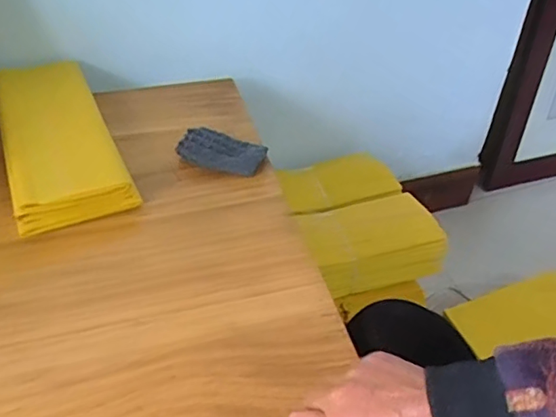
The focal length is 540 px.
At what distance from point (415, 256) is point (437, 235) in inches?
1.96

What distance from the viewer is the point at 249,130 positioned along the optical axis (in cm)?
74.2

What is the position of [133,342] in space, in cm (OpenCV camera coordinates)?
(-12.9, 12.0, 47.9)

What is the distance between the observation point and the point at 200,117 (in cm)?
75.2

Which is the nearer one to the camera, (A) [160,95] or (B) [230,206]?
(B) [230,206]

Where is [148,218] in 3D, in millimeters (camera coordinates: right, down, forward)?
(-145, 11, 603)

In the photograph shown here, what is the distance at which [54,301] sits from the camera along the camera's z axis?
1.683 feet

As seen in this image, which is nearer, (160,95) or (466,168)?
(160,95)

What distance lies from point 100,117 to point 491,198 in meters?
1.054

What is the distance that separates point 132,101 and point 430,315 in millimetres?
509

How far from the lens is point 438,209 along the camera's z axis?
4.638 ft

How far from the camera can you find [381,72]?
1120mm

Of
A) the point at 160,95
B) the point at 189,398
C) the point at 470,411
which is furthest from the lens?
the point at 160,95

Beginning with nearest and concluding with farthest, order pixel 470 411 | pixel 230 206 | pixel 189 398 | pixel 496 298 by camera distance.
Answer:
pixel 470 411 → pixel 189 398 → pixel 230 206 → pixel 496 298

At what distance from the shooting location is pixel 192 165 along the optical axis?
0.662 metres

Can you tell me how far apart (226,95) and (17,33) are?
32.0cm

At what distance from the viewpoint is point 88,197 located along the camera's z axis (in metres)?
0.569

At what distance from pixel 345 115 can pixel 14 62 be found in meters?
0.727

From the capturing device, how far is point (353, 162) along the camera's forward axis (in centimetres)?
101.6

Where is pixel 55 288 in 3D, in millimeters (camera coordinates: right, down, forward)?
(-218, 79, 525)

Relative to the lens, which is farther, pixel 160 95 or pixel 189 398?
pixel 160 95

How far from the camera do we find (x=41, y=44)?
0.819 m

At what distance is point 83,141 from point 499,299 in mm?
771
